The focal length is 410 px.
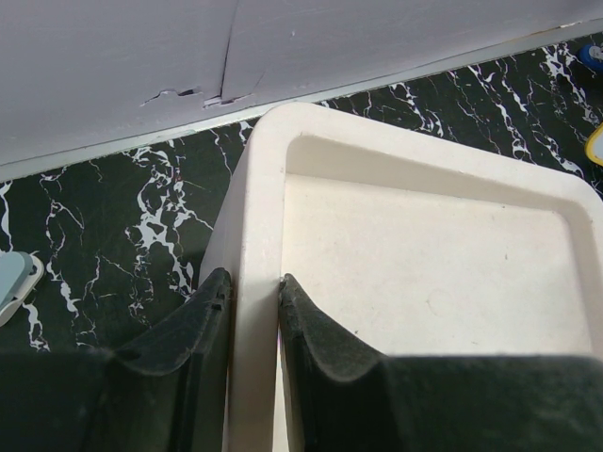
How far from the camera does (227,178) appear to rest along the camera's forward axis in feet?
1.418

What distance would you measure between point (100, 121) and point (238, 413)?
0.362 meters

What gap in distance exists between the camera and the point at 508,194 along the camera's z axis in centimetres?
20.4

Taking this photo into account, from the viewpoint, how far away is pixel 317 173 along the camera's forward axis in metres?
0.176

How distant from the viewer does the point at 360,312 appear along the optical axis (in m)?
0.173

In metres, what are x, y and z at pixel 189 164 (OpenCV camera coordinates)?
(-0.119, -0.066, 0.424)

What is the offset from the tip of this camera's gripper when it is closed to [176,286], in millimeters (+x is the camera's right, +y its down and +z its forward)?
(-105, 40, 239)

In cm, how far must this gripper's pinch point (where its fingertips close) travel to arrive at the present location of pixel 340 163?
6.1

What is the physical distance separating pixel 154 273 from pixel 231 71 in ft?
0.714

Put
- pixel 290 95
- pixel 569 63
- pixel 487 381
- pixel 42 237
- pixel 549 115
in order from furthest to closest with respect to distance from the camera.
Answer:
1. pixel 569 63
2. pixel 549 115
3. pixel 290 95
4. pixel 42 237
5. pixel 487 381

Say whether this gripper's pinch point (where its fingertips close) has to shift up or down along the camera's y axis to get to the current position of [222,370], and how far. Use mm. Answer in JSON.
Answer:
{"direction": "down", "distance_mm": 22}

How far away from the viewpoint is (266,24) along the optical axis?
0.367 m

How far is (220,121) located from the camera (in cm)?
44.7

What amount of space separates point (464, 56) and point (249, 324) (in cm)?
57.3

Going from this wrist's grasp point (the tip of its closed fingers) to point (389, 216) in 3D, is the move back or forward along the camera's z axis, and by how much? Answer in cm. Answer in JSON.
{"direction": "forward", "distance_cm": 4.0}

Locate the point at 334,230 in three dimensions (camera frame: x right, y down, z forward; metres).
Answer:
(0.014, 0.002, 0.177)

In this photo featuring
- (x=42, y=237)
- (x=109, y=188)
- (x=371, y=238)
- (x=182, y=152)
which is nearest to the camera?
(x=371, y=238)

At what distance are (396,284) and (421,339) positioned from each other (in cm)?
2.6

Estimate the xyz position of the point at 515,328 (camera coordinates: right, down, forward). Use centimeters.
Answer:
(10.0, 4.8, 20.0)

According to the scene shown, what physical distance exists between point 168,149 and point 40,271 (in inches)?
6.82

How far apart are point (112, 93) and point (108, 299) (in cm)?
19.2

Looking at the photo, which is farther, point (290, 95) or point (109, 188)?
point (290, 95)

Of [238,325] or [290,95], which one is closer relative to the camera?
[238,325]

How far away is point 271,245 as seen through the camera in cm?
13.3

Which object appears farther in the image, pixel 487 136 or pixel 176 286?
pixel 487 136

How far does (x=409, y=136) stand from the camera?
17.4cm

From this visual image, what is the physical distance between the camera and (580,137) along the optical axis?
59.5cm
